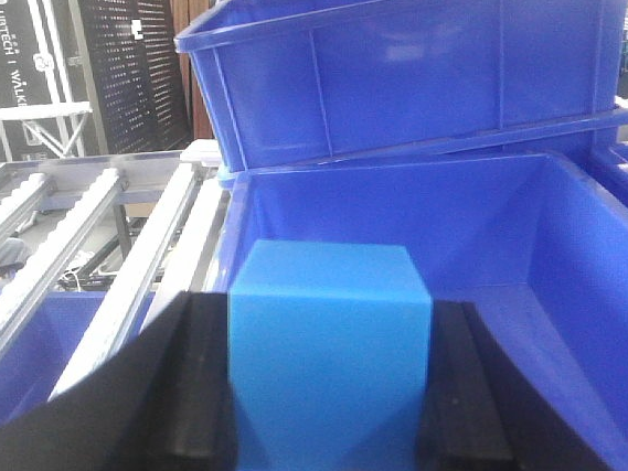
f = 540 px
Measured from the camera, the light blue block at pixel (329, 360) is 10 centimetres away.
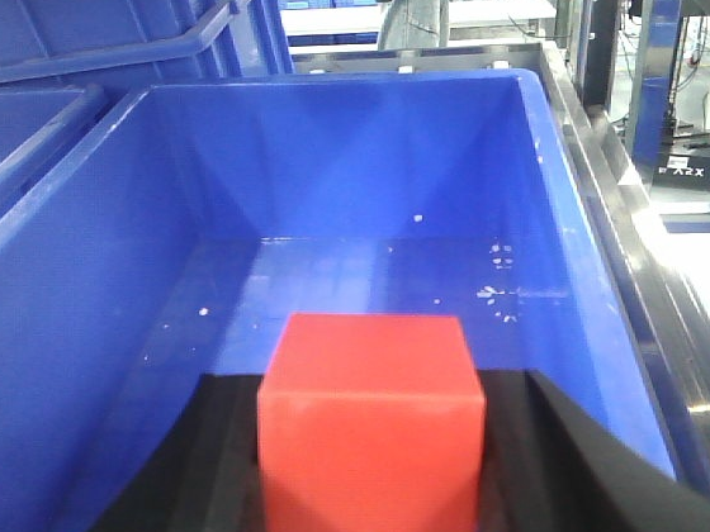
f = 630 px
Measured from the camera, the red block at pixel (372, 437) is 10 centimetres away.
